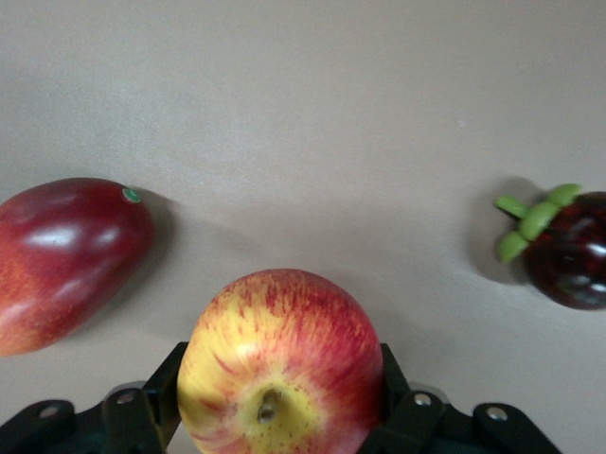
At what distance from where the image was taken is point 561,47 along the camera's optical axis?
0.702ft

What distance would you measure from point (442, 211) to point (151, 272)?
0.585 ft

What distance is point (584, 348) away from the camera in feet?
0.754

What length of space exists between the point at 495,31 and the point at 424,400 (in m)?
0.210

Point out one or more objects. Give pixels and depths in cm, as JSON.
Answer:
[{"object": "red mango", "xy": [66, 256], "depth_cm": 16.5}, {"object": "red-and-yellow apple", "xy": [285, 359], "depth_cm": 11.0}, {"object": "dark mangosteen", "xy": [569, 249], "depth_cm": 17.8}]

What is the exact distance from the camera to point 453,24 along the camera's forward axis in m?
0.211

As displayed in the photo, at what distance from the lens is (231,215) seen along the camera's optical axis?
21.8 centimetres

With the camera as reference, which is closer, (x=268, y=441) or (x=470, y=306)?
(x=268, y=441)

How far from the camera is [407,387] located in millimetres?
120

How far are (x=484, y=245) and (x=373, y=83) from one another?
118 millimetres

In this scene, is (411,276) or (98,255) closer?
(98,255)

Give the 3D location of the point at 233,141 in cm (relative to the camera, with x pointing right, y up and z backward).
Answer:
(-4.2, 5.2, -21.4)

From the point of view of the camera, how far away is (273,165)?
21.6 centimetres

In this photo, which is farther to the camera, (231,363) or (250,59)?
(250,59)

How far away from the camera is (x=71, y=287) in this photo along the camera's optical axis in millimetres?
169

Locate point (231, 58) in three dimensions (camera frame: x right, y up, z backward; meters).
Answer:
(-0.043, 0.100, -0.210)

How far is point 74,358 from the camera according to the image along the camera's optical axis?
22.3 centimetres

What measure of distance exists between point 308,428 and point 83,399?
0.600 feet
